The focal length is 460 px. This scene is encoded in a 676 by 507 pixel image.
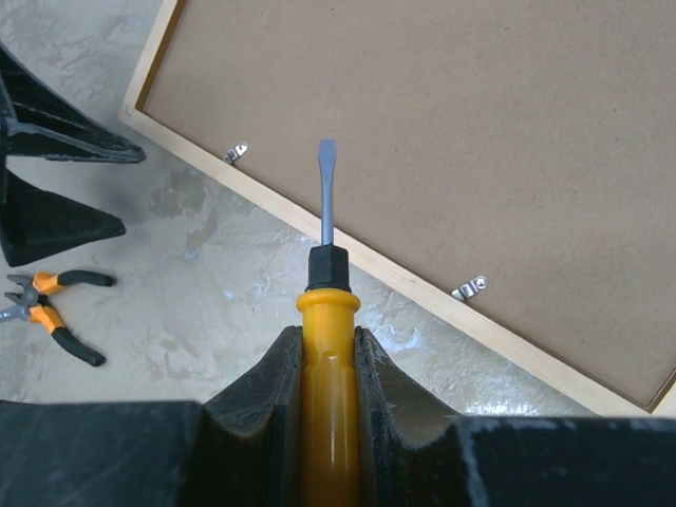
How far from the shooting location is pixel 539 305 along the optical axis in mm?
260

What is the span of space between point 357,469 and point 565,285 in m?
0.198

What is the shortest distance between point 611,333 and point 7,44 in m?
0.592

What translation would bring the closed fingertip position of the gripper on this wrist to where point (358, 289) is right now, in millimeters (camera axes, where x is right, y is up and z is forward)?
(16, 3, 164)

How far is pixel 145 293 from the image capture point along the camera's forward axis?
388 mm

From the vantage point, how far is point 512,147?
26.6 centimetres

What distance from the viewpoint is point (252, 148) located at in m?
0.337

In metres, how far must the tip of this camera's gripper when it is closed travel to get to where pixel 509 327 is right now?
0.158

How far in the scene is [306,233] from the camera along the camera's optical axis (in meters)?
0.320

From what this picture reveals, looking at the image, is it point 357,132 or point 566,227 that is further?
point 357,132

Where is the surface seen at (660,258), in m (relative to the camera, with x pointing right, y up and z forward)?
(0.168, -0.003, 0.236)

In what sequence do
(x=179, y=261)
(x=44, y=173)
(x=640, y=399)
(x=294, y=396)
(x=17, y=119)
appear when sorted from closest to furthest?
(x=294, y=396)
(x=640, y=399)
(x=17, y=119)
(x=179, y=261)
(x=44, y=173)

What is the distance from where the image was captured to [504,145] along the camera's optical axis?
0.879 ft

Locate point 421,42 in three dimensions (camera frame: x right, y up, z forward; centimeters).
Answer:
(5.3, 13.2, 28.8)

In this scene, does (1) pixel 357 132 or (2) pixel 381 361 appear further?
(1) pixel 357 132

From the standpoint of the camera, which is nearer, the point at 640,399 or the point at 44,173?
the point at 640,399

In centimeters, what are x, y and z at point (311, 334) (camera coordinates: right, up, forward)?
(-0.7, -2.3, 12.8)

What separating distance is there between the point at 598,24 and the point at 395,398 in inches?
10.23

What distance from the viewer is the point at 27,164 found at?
17.77 inches

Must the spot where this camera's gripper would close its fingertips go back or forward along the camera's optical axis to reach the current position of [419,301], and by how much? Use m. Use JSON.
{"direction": "forward", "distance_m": 0.138}

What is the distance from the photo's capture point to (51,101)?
0.964ft

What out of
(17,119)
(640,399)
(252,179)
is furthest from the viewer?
(252,179)

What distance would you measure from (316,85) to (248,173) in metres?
0.080

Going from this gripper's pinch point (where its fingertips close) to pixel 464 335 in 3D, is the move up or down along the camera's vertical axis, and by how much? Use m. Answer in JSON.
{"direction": "down", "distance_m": 0.023}

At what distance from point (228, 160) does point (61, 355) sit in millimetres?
258

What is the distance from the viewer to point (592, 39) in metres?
0.251

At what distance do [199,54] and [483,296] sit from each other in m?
0.285
